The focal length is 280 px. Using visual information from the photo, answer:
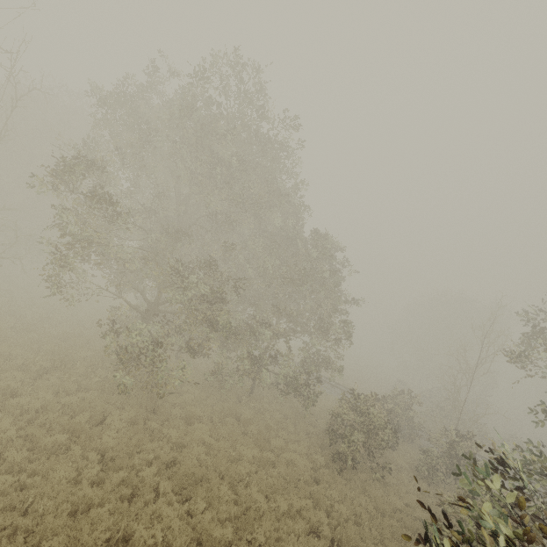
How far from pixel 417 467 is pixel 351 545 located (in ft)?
30.2

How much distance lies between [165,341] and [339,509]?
9.80 metres

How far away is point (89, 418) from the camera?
1083 centimetres

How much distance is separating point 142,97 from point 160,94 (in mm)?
2468

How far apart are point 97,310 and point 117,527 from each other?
18938mm

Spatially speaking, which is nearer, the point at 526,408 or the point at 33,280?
the point at 33,280

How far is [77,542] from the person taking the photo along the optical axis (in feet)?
20.3

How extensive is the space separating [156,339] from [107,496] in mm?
6221

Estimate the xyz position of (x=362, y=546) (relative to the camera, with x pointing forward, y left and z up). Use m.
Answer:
(9.15, -2.89, -8.89)

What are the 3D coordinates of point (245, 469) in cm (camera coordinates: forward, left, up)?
(1045, 104, -725)

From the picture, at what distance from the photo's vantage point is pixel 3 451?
310 inches

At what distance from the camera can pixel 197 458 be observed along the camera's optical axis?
34.3 ft

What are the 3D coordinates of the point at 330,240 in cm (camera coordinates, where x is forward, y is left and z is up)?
(1688, -345, 202)

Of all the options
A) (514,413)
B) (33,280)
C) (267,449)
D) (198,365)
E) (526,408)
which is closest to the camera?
(267,449)

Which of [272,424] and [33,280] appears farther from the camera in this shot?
[33,280]

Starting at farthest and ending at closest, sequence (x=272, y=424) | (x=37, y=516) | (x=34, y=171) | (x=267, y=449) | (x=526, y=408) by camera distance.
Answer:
(x=526, y=408) > (x=34, y=171) > (x=272, y=424) > (x=267, y=449) > (x=37, y=516)

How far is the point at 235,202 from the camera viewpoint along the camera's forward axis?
1404 centimetres

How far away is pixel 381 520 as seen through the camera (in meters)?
10.7

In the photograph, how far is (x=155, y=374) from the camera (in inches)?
423

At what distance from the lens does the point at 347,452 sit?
1285cm

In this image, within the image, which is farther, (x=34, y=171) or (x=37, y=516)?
(x=34, y=171)

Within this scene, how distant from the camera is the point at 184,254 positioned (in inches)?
643

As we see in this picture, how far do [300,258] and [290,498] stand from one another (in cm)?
1071
